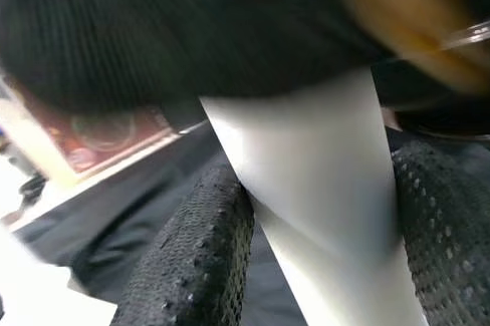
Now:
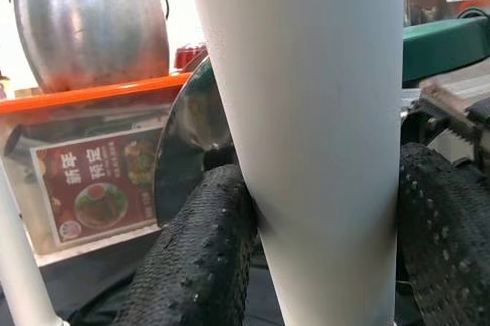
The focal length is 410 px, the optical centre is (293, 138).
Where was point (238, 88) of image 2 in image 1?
moved
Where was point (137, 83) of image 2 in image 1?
out of view
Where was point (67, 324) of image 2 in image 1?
[70, 269]
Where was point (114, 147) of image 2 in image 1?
hidden
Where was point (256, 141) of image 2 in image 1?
moved
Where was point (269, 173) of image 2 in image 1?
moved
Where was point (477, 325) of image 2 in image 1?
on the gripper
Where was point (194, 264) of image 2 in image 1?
on the gripper
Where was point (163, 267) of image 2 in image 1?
on the gripper
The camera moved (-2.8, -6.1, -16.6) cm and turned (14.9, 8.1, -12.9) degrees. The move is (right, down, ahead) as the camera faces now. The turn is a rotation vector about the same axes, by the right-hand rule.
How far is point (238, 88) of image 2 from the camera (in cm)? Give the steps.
In image 1: it moved, so can't triangulate
Estimated depth ≈ 7.0 cm
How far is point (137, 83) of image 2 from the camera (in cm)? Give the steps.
In image 1: out of view, so can't triangulate
Estimated depth ≈ 75.8 cm
